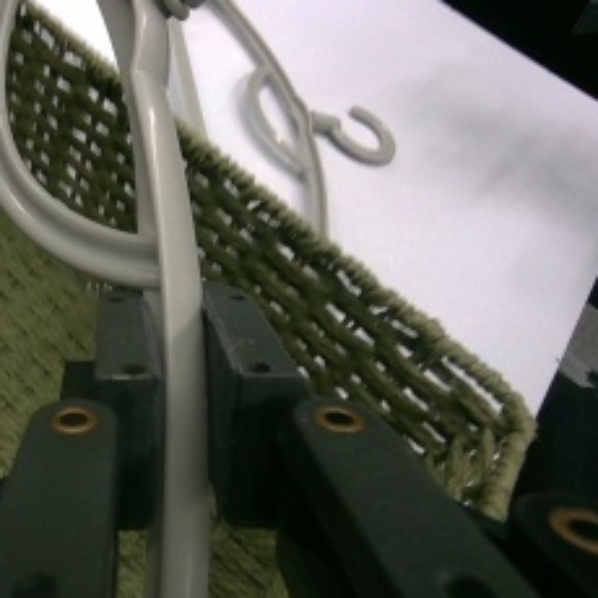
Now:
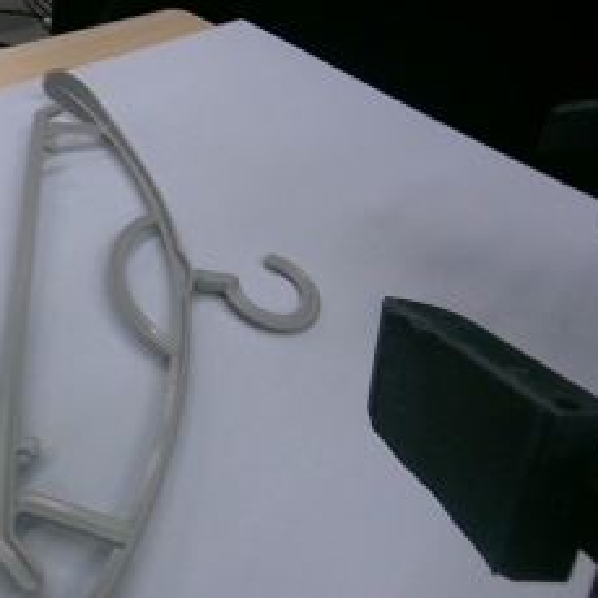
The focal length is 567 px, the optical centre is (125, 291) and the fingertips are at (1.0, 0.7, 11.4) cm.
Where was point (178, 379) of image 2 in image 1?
[317, 187]
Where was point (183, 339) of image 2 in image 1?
[314, 158]
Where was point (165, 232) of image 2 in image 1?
[280, 83]
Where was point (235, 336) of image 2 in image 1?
[341, 164]
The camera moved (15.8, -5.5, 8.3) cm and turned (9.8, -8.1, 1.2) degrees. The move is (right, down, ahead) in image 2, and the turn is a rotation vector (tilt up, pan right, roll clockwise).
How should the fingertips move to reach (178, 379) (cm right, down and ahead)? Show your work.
Same point in image 1: (317, 187)
Lens distortion: small
With the camera's turn undone = (317, 187) rotated by (-9.8, 8.1, -1.2) degrees = (406, 277)
Parallax in x = 406 − 178 = 228 px
Pixels from centre = 406 − 125 = 281 px
Depth = (focal length × move right − pixels from centre × move ahead) / parallax = (567 × 15.8 − 281 × 8.3) / 228 = (8958.6 − 2332.3) / 228 = 6626.3 / 228 = 29.1 cm
Right of the camera = (x − centre x) × depth / focal length = (178 − 125) × 29.1 / 567 = 2.7 cm
Down from the camera = (y − centre y) × depth / focal length = (379 − 291) × 29.1 / 567 = 4.5 cm
Offset = (right, down, depth) − fingertips = (2.7, 4.5, 29.1) − (1.0, 0.7, 11.4) = (1.7, 3.8, 17.7) cm
Between the fingers? no
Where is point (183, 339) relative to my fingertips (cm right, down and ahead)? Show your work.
Same point in image 1: (314, 158)
Lens distortion: small
With the camera's turn undone = (314, 158) rotated by (-9.8, 8.1, -1.2) degrees = (400, 248)
Parallax in x = 400 − 183 = 217 px
Pixels from centre = 400 − 125 = 275 px
Depth = (focal length × move right − pixels from centre × move ahead) / parallax = (567 × 15.8 − 275 × 8.3) / 217 = (8958.6 − 2282.5) / 217 = 6676.1 / 217 = 30.8 cm
Right of the camera = (x − centre x) × depth / focal length = (183 − 125) × 30.8 / 567 = 3.2 cm
Down from the camera = (y − centre y) × depth / focal length = (339 − 291) × 30.8 / 567 = 2.6 cm
Offset = (right, down, depth) − fingertips = (3.2, 2.6, 30.8) − (1.0, 0.7, 11.4) = (2.2, 1.9, 19.4) cm
Between the fingers? no
